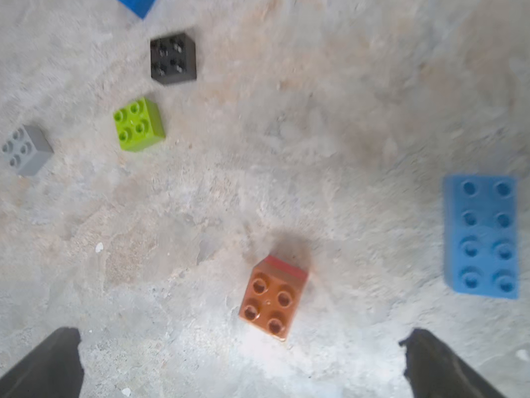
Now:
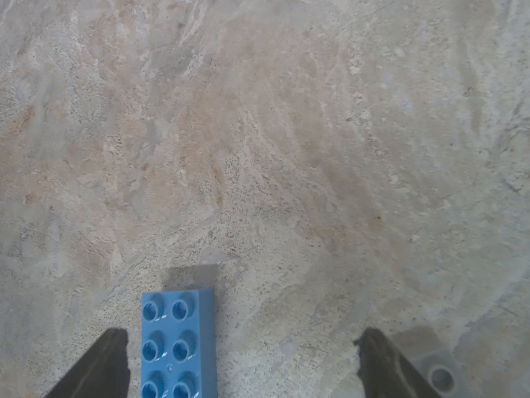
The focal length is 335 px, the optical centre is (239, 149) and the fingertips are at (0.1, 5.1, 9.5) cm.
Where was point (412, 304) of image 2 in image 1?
out of view
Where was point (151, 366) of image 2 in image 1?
[467, 231]
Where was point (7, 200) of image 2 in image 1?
[257, 84]
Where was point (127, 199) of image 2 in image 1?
[401, 94]
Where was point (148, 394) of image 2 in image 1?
[466, 251]
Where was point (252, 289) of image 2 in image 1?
out of view
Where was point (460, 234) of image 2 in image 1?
out of view
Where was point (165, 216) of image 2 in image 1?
[446, 112]
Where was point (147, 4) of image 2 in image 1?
out of view
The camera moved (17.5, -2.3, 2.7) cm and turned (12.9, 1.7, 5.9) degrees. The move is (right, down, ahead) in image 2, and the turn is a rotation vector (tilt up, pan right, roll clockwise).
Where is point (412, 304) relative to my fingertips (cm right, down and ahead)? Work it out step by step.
In image 1: out of view, so can't triangulate
Depth by eye ≈ 14.9 cm
Right of the camera ≈ 7.7 cm
Down from the camera ≈ 6.4 cm
From the fingertips = (right, down, depth) - fingertips = (7.7, 6.4, 14.9) - (0.1, 5.1, 9.5) = (7.6, 1.3, 5.4) cm
Between the fingers? no
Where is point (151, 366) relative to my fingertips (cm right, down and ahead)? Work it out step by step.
In image 1: (467, 231)
Lens distortion: small
Corrected for the turn = (467, 231) rotated by (-12.9, -1.7, -5.9) degrees = (481, 288)
Shift in x = 481 - 151 = 330 px
Pixels from centre = 481 - 239 = 242 px
Depth = (focal length · move right - pixels from centre · move ahead) / shift = (335 · 17.5 - 242 · 2.7) / 330 = (5862.5 - 653.4) / 330 = 5209.1 / 330 = 15.8 cm
Right of the camera ≈ -4.1 cm
Down from the camera ≈ 9.5 cm
From the fingertips = (right, down, depth) - fingertips = (-4.1, 9.5, 15.8) - (0.1, 5.1, 9.5) = (-4.2, 4.4, 6.3) cm
Between the fingers? no
